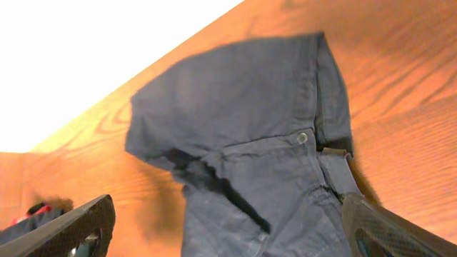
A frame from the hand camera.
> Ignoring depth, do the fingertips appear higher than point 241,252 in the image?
yes
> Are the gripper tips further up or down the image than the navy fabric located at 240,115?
down
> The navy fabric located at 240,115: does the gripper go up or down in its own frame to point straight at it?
down
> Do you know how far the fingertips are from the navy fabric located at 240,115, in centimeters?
37.7
